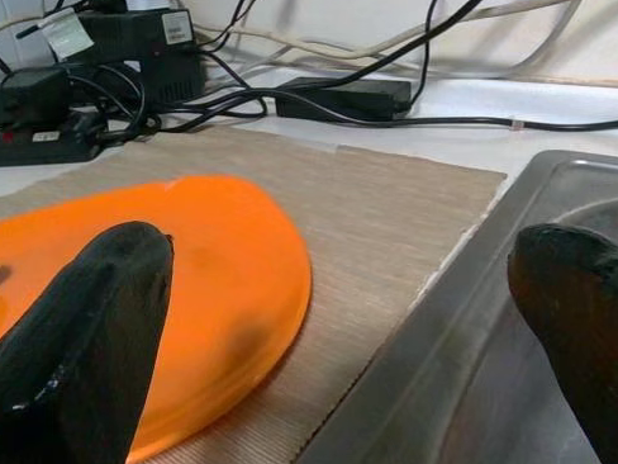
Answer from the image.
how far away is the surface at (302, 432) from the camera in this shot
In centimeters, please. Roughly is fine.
approximately 18 cm
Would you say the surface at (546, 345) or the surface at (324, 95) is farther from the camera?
the surface at (324, 95)
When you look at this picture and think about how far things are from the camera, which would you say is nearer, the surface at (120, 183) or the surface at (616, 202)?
the surface at (616, 202)
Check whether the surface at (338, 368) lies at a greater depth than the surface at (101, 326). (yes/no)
yes
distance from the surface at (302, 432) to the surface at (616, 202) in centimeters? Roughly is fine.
approximately 26 cm
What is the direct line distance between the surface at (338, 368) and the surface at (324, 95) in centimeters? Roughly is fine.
approximately 34 cm
